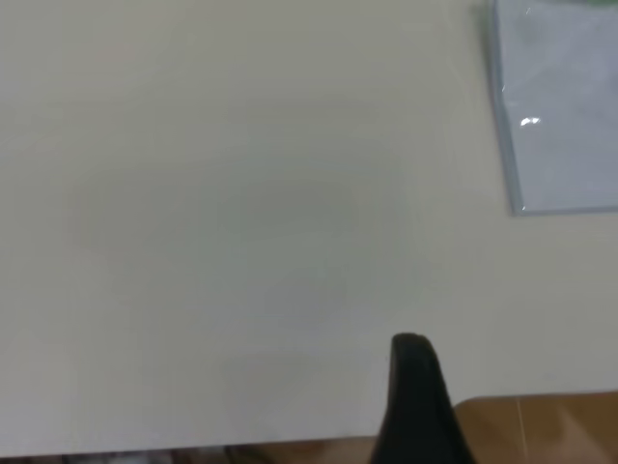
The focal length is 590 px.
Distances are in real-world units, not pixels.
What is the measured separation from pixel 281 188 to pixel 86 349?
0.21 metres

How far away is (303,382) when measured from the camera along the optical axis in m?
0.47

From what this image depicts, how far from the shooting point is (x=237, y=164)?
0.53 metres

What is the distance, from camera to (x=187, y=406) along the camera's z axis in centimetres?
46.2

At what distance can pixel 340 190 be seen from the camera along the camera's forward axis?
1.726 feet

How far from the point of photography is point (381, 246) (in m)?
0.51

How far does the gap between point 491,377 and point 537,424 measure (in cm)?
5.0

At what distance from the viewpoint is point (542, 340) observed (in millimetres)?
484

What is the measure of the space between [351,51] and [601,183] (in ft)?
0.85

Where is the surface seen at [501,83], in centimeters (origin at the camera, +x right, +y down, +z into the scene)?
(17.2, -14.4, 55.2)

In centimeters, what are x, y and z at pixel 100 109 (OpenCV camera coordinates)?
(-19.8, -12.0, 55.1)

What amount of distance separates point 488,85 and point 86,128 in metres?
0.38

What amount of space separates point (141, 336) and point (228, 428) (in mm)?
102

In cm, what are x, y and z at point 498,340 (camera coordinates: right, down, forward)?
(14.9, 8.3, 48.3)

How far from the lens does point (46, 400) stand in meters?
0.46

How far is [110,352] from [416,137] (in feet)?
1.06

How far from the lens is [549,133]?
1.765 feet

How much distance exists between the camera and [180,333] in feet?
1.58
